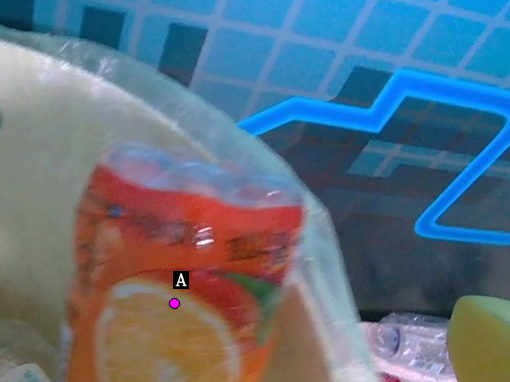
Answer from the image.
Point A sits 2.1 centimeters from the gripper's fingertips.
